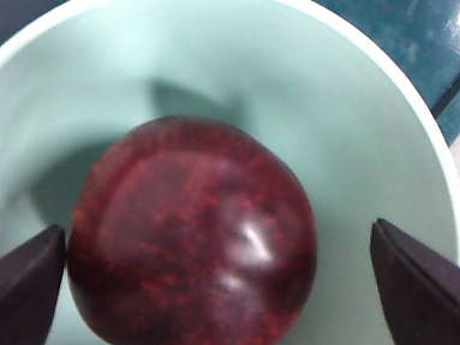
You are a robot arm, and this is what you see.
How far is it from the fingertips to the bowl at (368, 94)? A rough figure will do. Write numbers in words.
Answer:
five centimetres
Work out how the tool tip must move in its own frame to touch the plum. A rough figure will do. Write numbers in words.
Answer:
zero centimetres left / one centimetre up / one centimetre back
